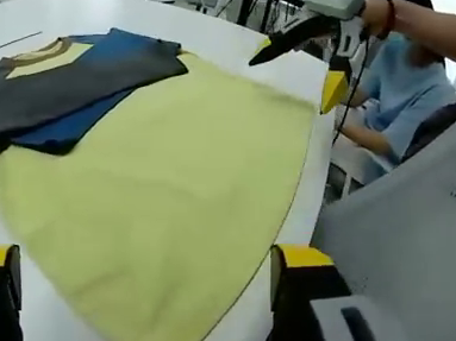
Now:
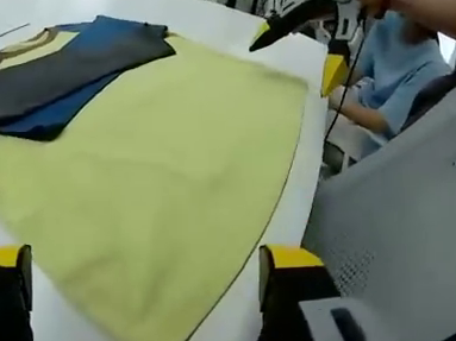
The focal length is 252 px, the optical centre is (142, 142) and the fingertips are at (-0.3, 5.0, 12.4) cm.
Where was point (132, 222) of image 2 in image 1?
[143, 239]
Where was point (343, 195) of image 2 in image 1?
[345, 220]
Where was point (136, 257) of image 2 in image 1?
[145, 272]
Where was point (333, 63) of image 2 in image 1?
[334, 80]
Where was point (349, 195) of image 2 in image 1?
[351, 220]
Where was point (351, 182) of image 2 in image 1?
[354, 207]
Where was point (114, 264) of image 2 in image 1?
[124, 278]
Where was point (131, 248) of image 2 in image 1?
[140, 264]
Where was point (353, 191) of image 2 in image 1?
[355, 217]
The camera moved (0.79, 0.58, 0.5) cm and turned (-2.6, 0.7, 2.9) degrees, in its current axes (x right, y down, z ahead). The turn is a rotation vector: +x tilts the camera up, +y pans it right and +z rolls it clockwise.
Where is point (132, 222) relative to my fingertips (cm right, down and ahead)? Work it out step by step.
In image 1: (143, 239)
Lens distortion: too large to triangulate
Estimated depth ≈ 16.0 cm
Right of the camera ≈ -0.6 cm
Down from the camera ≈ 5.3 cm
From the fingertips = (right, down, depth) − fingertips = (-0.6, 5.3, 16.0) − (-0.3, 5.0, 12.4) = (-0.3, 0.3, 3.6) cm
Between the fingers? no
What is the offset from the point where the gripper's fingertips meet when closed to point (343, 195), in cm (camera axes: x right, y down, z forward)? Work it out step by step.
In image 1: (345, 220)
Lens distortion: too large to triangulate
Estimated depth ≈ 16.6 cm
Right of the camera ≈ 17.8 cm
Down from the camera ≈ 4.7 cm
From the fingertips = (right, down, depth) − fingertips = (17.8, 4.7, 16.6) − (-0.3, 5.0, 12.4) = (18.1, -0.3, 4.2) cm
Between the fingers? no
